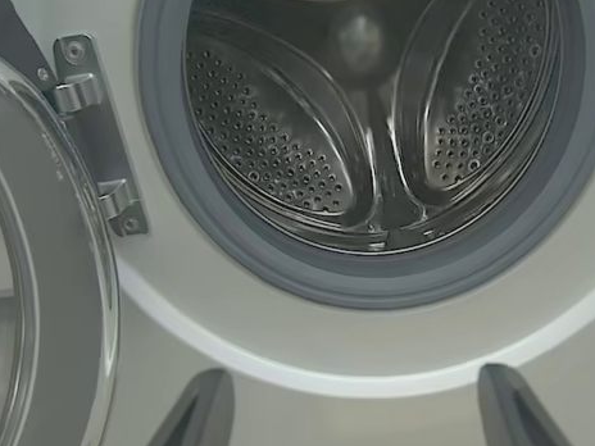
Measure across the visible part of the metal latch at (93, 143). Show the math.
Real size ≈ 13.6 cm
Edge pixels: (62, 39), (121, 235)
Size in the image = √((121 - 62)² + (235 - 39)²) = 205 px
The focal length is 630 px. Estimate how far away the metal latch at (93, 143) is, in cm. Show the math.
Depth = focal length × real size / size in the image = 630 × 13.6 / 205 = 41.8 cm
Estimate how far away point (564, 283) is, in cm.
49.6
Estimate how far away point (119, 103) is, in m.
0.433
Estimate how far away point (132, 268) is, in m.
0.485
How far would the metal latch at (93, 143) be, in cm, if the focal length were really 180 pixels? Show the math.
Depth = focal length × real size / size in the image = 180 × 13.6 / 205 = 11.9 cm
